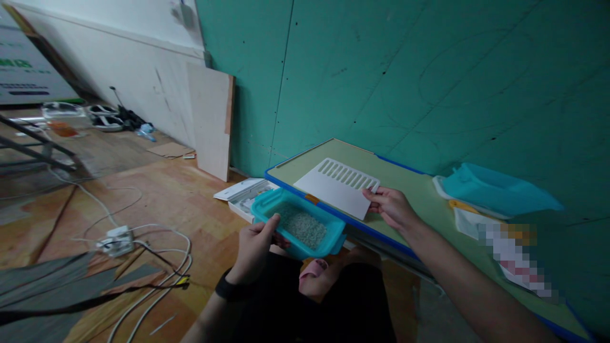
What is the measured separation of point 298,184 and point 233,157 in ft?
3.786

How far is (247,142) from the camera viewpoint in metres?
1.074

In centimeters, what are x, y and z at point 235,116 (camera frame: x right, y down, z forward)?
(-44.5, -45.1, 94.3)

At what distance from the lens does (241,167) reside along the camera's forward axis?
1.356 meters

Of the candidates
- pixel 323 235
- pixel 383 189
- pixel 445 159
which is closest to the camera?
pixel 383 189

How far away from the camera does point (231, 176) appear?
139.3 centimetres

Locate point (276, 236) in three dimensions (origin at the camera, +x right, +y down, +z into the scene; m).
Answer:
(-0.055, 0.165, 0.280)

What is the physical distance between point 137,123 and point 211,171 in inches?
55.31

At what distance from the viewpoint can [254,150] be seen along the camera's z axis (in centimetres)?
107.6

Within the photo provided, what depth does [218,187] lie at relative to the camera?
1189mm

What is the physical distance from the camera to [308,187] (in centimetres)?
34.1

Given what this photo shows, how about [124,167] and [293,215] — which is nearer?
[293,215]

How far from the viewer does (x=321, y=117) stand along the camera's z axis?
26.14 inches

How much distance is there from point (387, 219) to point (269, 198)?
0.851ft

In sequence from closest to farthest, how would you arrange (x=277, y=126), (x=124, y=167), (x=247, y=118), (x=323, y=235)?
(x=323, y=235), (x=277, y=126), (x=247, y=118), (x=124, y=167)

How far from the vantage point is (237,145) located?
1.155 meters

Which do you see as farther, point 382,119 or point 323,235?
point 382,119

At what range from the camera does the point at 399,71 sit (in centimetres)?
44.8

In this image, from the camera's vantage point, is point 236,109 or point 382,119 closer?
point 382,119

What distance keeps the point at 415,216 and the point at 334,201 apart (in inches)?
5.75

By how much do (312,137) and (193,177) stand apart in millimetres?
1099

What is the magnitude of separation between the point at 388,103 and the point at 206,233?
1.253m

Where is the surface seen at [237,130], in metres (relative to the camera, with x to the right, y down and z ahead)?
(-0.479, -0.367, 1.039)
